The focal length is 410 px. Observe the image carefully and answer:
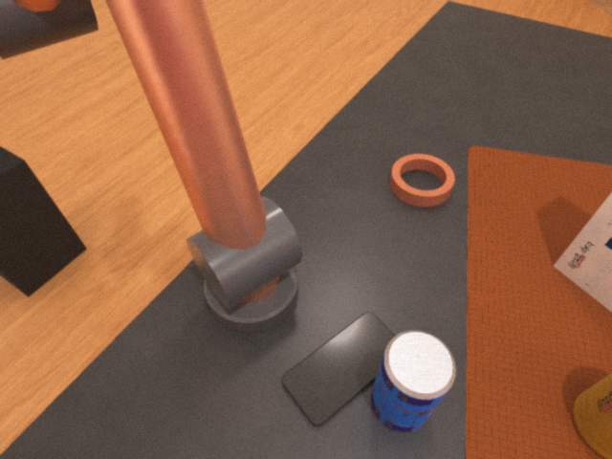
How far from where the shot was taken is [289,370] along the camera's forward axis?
0.497 metres

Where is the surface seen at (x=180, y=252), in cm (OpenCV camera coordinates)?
(-54.3, 10.1, 179.0)

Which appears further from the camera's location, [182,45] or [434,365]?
[434,365]

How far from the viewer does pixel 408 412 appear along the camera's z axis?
400mm

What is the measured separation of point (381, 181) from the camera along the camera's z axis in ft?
2.328

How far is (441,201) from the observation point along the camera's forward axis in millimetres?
671

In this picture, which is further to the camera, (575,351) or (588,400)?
(575,351)

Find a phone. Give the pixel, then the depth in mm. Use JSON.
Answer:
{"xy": [338, 369], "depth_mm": 496}

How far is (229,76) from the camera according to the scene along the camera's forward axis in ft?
8.792

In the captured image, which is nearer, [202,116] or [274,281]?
[202,116]

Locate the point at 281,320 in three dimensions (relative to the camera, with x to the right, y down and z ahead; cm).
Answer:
(-3.2, 11.9, 53.9)

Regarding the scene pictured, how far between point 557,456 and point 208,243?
0.436m

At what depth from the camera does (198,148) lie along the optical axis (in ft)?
1.229

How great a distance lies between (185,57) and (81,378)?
1.314 feet

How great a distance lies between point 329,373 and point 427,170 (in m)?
0.402

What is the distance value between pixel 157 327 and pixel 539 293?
20.34 inches

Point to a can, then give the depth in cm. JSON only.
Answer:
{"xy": [411, 380], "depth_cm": 37.4}

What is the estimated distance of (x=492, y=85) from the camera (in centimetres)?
89.0

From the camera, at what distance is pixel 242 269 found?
451 millimetres
